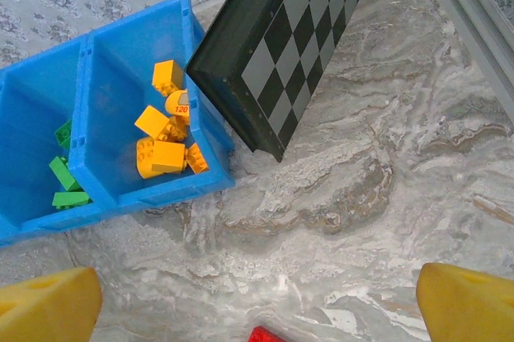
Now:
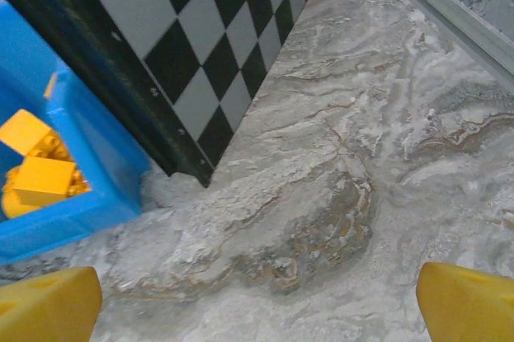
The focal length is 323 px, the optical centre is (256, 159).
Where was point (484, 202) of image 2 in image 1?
[464, 187]
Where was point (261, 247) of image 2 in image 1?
[318, 205]
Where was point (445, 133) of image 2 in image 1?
[449, 136]
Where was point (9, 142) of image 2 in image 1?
[144, 130]
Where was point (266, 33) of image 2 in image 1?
[325, 45]
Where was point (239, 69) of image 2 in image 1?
[305, 79]
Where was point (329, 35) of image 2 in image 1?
[374, 40]
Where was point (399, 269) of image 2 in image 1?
[403, 225]
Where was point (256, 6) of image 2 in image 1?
[320, 29]
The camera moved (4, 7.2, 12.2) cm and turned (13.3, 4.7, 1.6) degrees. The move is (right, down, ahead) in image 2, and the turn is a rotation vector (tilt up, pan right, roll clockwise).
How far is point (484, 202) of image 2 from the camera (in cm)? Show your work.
In image 1: (464, 187)
Lens distortion: small
With the camera's turn undone = (464, 187) rotated by (-13.3, -4.7, -1.6) degrees = (438, 257)
Parallax in y = 257 - 202 = 55 px
Pixels from centre = 257 - 159 = 98 px
Depth = (focal length * move down - pixels from centre * move ahead) / parallax = (323 * 7.2 - 98 * 12.2) / 55 = (2325.6 - 1195.6) / 55 = 1130 / 55 = 20.5 cm
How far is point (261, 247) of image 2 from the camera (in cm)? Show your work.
In image 1: (318, 205)
Lens distortion: small
With the camera's turn undone = (318, 205) rotated by (-13.3, -4.7, -1.6) degrees = (296, 283)
Parallax in y = 283 - 247 = 36 px
Pixels from centre = 283 - 159 = 124 px
Depth = (focal length * move down - pixels from centre * move ahead) / parallax = (323 * 7.2 - 124 * 12.2) / 36 = (2325.6 - 1512.8) / 36 = 812.8 / 36 = 22.6 cm
